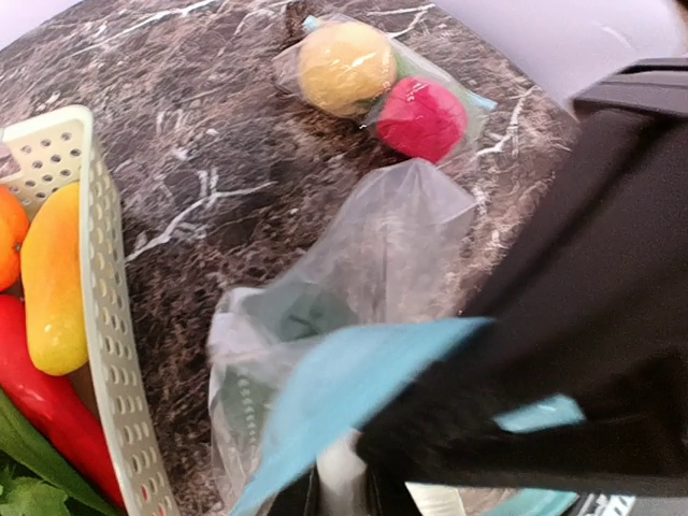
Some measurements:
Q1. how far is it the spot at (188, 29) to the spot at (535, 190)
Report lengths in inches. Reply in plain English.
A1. From the spot at (188, 29) to the spot at (535, 190) it is 15.0 in.

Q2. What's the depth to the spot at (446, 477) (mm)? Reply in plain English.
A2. In camera coordinates, the spot at (446, 477) has a depth of 61 mm.

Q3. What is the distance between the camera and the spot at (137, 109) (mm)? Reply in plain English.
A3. The camera is separated from the spot at (137, 109) by 264 mm.

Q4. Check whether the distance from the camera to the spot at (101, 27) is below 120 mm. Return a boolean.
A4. False

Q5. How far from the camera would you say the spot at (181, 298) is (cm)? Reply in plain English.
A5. From where the picture was taken, the spot at (181, 298) is about 22.1 cm away.

